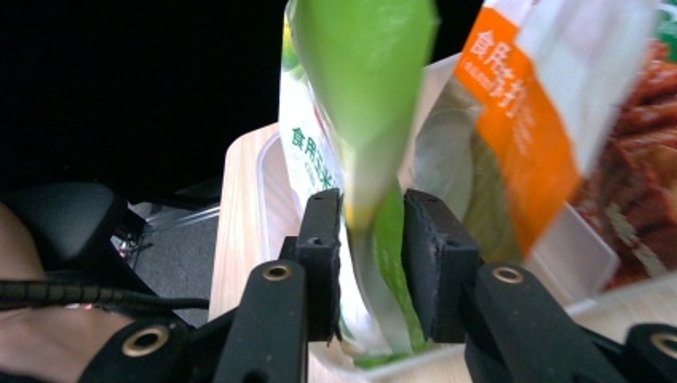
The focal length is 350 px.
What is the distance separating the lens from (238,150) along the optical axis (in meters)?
0.38

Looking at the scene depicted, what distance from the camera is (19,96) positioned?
2.818 feet

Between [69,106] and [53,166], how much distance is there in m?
0.27

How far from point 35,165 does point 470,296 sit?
52.64 inches

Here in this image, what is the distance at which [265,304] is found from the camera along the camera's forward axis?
61 millimetres

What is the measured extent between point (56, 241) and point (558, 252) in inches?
15.07

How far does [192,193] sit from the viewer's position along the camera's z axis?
1269 mm

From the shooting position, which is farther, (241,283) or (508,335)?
(241,283)

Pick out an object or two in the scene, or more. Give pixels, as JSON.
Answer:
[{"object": "green packet", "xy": [363, 120]}]

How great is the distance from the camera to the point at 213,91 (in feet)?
2.94

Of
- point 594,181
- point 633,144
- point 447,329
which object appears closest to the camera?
point 447,329

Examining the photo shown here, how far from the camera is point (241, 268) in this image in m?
0.28

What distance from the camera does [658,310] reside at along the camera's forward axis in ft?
0.60

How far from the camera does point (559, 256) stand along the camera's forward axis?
19.5 centimetres

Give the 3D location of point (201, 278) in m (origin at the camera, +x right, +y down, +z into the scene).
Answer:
(-0.440, 0.281, 1.118)

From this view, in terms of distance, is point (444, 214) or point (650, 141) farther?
point (650, 141)

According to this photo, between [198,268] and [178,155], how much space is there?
1.240ft

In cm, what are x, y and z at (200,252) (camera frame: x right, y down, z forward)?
(-47.2, 21.1, 118.6)
